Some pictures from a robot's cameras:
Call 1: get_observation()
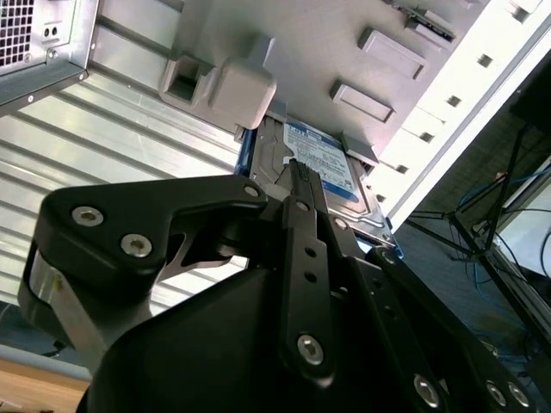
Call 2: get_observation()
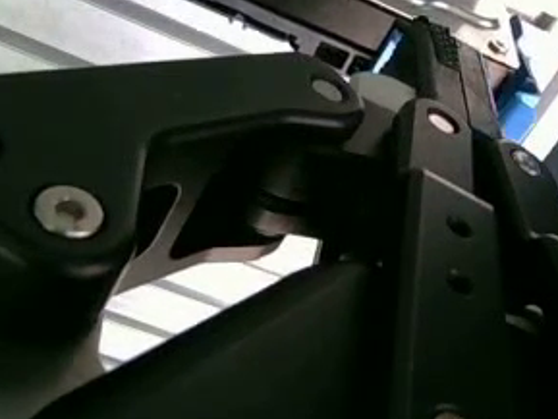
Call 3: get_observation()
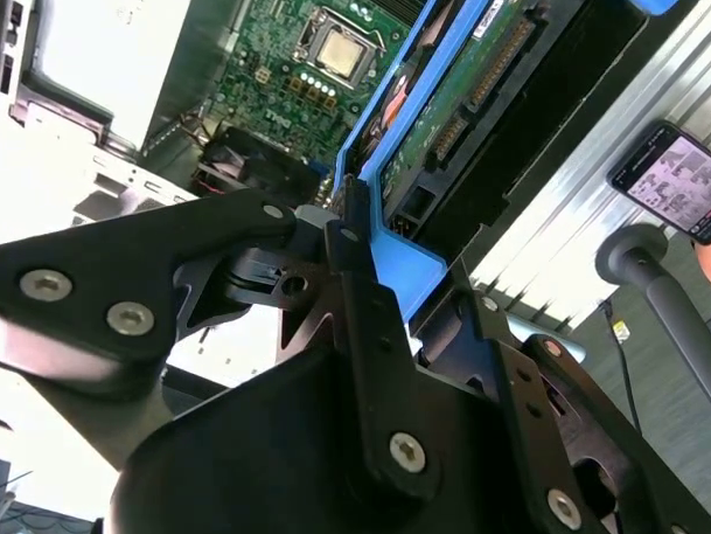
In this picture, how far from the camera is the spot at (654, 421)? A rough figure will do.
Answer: Depth: 1.92 meters.
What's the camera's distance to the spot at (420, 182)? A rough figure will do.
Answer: Looks like 0.13 meters.
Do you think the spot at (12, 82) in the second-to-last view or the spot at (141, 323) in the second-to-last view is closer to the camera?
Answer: The spot at (12, 82) in the second-to-last view, I think.
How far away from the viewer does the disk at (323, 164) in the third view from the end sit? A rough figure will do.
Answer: Depth: 0.25 meters.
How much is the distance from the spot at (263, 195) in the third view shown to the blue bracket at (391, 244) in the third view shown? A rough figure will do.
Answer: 0.04 meters or so.
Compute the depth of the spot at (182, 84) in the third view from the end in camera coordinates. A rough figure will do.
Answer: Estimated at 0.28 meters.
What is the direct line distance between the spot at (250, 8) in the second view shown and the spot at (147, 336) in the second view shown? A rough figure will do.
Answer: It's about 0.34 meters.
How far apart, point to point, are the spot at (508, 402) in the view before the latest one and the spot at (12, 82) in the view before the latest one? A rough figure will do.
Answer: Roughly 0.06 meters.
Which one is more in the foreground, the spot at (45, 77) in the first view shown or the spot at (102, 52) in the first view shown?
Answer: The spot at (45, 77) in the first view shown is closer to the camera.
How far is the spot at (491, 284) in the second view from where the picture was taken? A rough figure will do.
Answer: It's 0.09 meters away.
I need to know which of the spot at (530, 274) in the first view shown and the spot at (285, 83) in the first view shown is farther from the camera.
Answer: The spot at (530, 274) in the first view shown is the farther one.
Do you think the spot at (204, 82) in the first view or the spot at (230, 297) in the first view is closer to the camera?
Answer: That would be the spot at (230, 297) in the first view.
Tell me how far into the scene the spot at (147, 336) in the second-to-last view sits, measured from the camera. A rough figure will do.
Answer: Looks like 0.49 meters.
